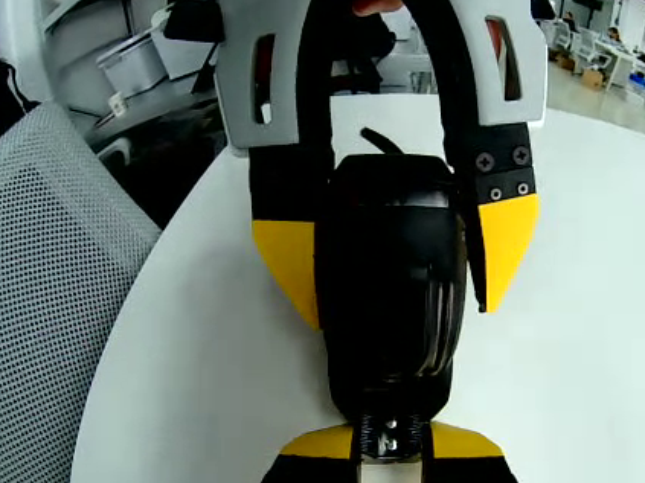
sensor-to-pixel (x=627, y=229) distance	17.1cm
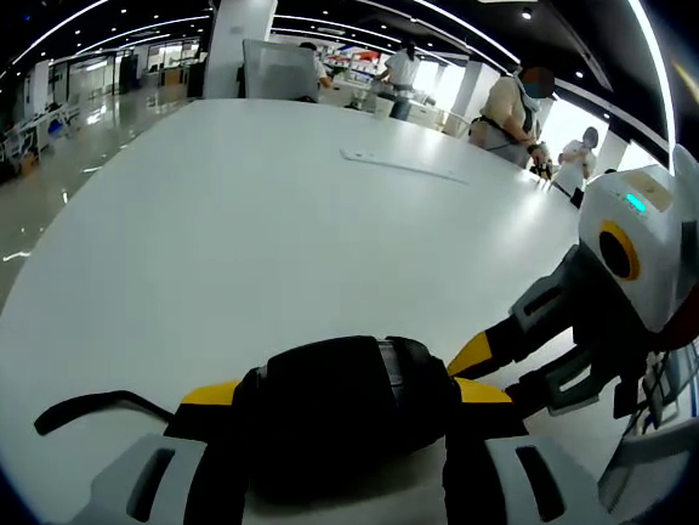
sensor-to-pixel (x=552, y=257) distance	39.8cm
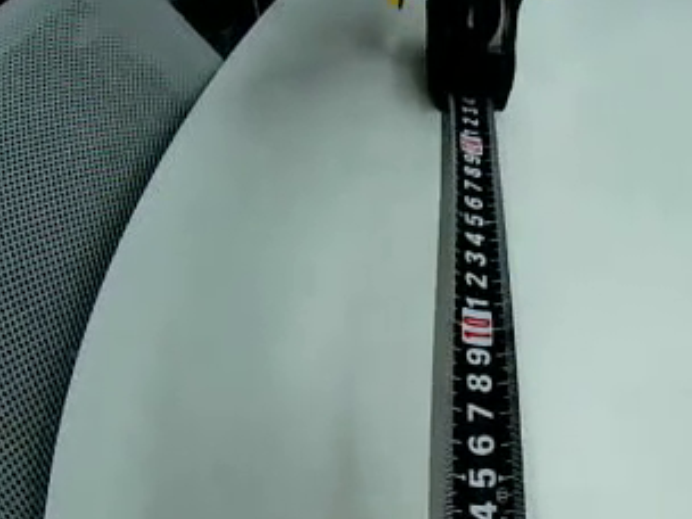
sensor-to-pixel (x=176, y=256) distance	21.7cm
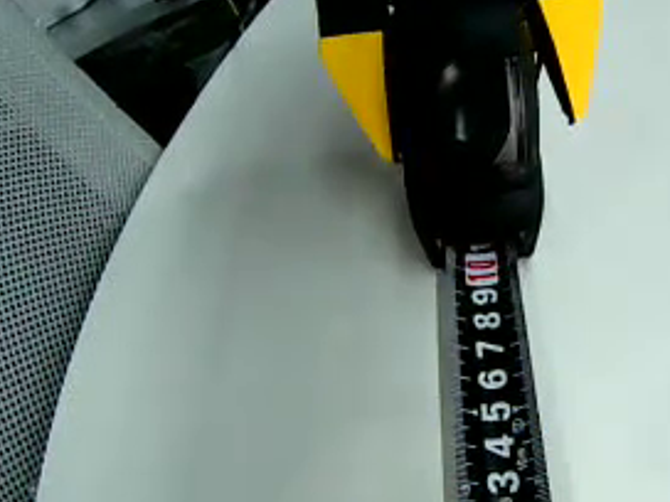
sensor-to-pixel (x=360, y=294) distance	18.4cm
